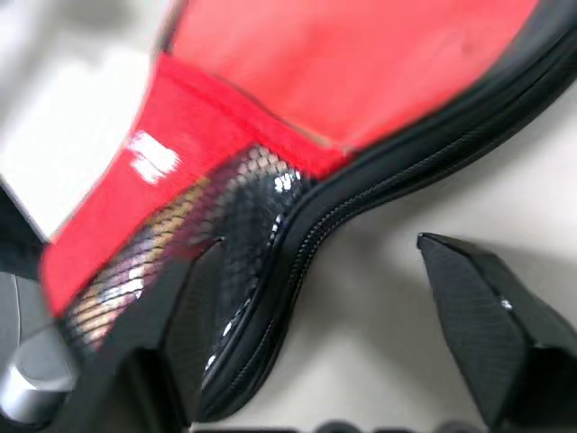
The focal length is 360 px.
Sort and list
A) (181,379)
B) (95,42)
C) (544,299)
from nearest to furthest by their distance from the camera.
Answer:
(181,379), (544,299), (95,42)

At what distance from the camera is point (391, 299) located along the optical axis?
0.11 meters

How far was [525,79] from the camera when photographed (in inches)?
3.51

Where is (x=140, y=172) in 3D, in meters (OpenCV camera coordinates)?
(-0.060, -0.018, 0.147)

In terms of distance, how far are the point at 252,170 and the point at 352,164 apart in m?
0.04

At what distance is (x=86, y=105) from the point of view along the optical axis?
0.23 meters

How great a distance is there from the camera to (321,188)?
10.7 centimetres

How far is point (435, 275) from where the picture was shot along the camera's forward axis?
0.09 meters

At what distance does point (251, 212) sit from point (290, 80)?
0.161 ft

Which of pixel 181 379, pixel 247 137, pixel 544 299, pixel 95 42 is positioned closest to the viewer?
pixel 181 379

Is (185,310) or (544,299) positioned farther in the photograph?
(544,299)

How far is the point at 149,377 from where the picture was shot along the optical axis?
6.1 cm

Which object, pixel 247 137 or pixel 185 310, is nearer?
pixel 185 310

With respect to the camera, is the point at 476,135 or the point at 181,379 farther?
the point at 476,135

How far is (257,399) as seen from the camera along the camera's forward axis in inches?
4.77

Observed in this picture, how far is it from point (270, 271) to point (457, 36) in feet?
0.28

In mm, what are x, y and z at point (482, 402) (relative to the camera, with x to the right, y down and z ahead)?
(41, 38, 72)

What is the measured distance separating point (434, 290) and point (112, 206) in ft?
0.42

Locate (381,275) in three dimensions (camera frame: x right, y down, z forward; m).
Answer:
(0.031, 0.019, 0.112)

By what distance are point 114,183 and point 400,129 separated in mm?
120

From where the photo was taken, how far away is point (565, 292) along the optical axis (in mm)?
92

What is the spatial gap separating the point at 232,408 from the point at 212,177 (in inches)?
3.14

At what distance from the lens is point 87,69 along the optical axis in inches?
9.28
